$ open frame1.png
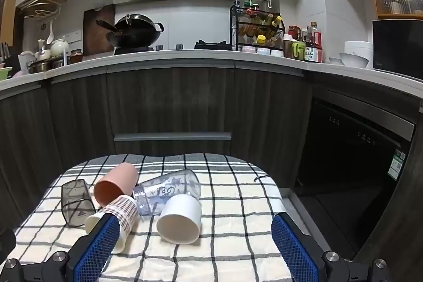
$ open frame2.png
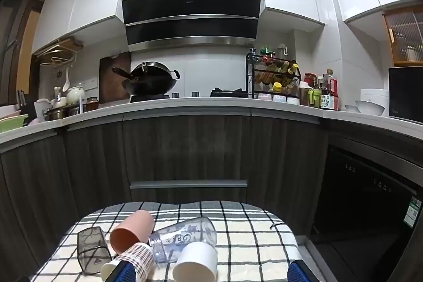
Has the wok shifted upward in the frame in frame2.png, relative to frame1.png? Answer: No.
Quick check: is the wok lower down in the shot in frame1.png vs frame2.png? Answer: No.
